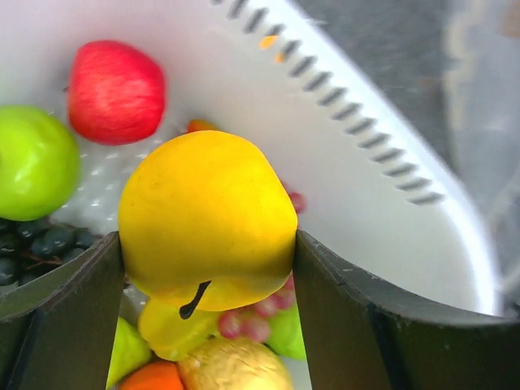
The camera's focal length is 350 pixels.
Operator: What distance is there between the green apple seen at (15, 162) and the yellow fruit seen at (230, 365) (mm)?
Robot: Approx. 192 mm.
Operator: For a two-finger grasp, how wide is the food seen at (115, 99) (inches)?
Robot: Approx. 2.5 in.
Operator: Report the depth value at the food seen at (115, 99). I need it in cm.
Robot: Approx. 23.2 cm.
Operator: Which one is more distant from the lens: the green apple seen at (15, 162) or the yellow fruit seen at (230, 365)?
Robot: The yellow fruit.
